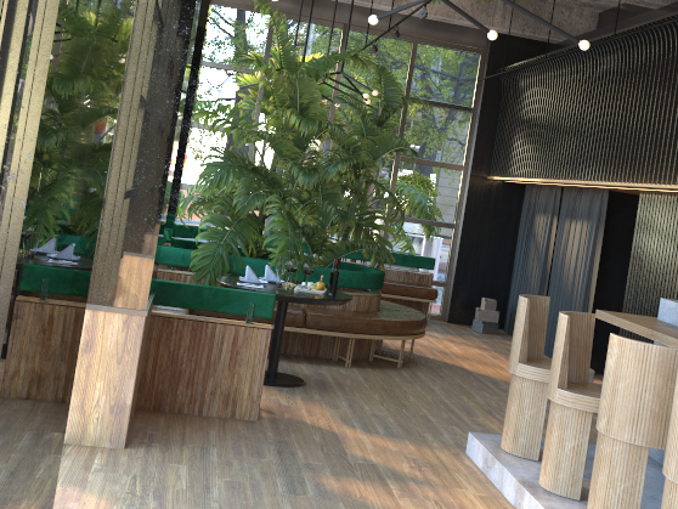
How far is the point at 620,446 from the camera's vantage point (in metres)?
5.12

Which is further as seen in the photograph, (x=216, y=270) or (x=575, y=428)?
(x=216, y=270)

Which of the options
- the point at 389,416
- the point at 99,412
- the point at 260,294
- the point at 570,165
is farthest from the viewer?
the point at 570,165

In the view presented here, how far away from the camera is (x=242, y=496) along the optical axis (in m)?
5.69

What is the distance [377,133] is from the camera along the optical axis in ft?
35.9

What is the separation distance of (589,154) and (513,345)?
457 centimetres

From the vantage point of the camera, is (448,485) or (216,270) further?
(216,270)

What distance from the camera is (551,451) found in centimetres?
596

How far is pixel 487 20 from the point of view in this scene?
45.3 ft

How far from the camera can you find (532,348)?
6.99 m

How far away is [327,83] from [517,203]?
127 inches

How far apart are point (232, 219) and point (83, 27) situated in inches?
348

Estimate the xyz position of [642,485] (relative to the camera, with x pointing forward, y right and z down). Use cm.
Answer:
(506, 143, 109)

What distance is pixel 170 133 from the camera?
620 cm

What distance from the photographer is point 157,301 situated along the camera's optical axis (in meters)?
7.30

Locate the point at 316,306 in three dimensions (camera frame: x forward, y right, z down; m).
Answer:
(10.31, -0.20, 0.49)

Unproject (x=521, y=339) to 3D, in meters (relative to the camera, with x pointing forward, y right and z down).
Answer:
(6.68, 1.14, 0.53)

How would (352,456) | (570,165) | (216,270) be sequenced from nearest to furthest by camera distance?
(352,456)
(216,270)
(570,165)

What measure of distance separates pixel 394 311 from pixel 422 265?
389cm

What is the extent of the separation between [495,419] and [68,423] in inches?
139

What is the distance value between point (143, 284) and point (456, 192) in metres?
9.05

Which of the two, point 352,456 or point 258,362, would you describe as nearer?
point 352,456

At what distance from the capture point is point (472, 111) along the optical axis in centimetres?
1469
